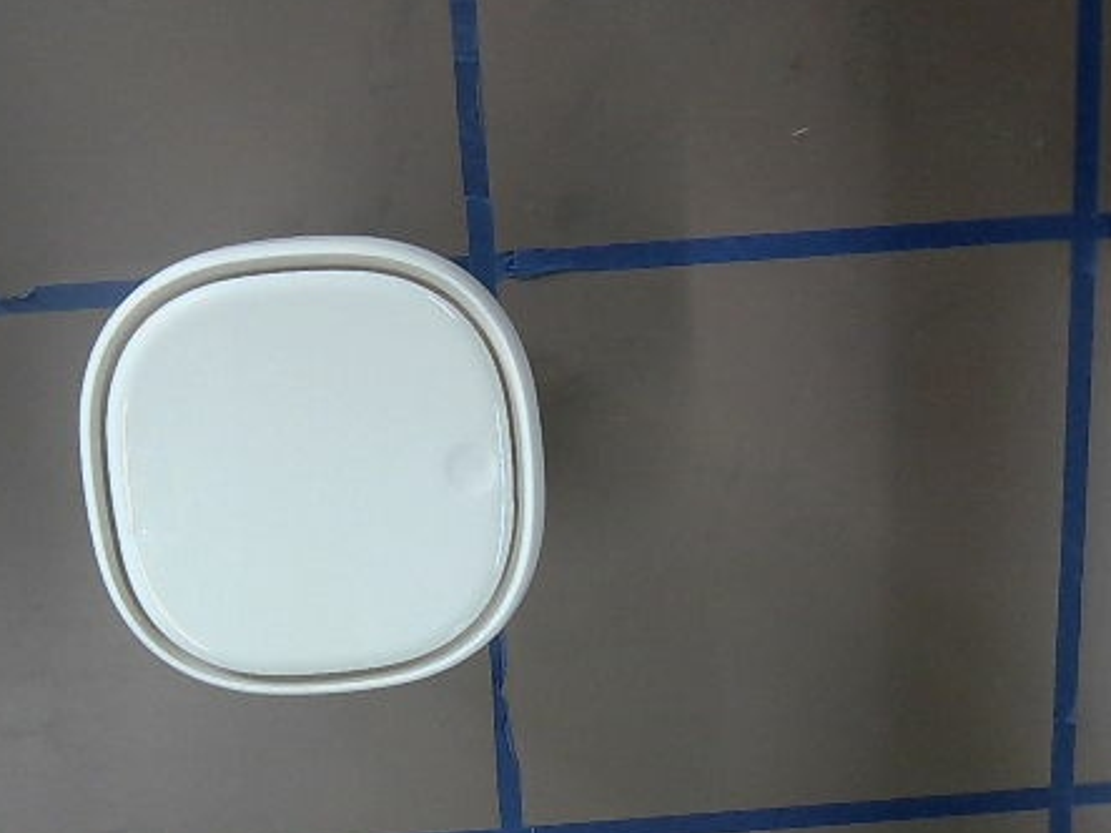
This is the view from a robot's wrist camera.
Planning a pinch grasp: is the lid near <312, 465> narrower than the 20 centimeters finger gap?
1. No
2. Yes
2
